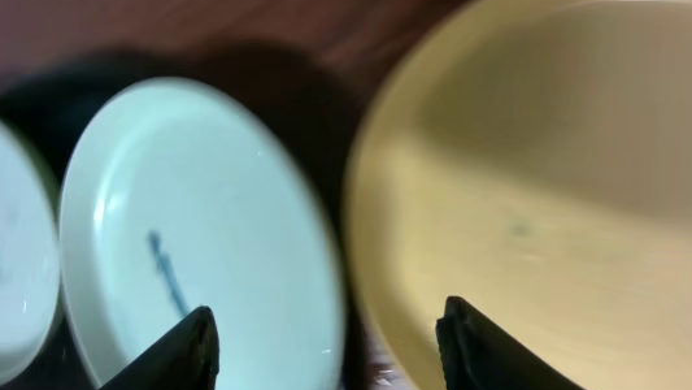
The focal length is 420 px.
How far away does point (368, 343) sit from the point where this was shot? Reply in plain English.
Depth: 0.192 m.
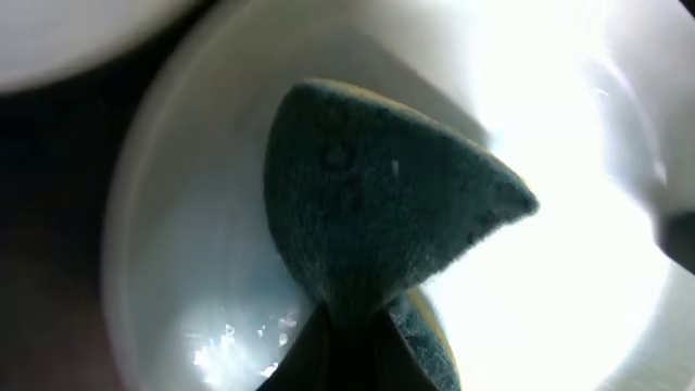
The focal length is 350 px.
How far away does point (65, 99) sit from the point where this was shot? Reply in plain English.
Depth: 0.089 m.
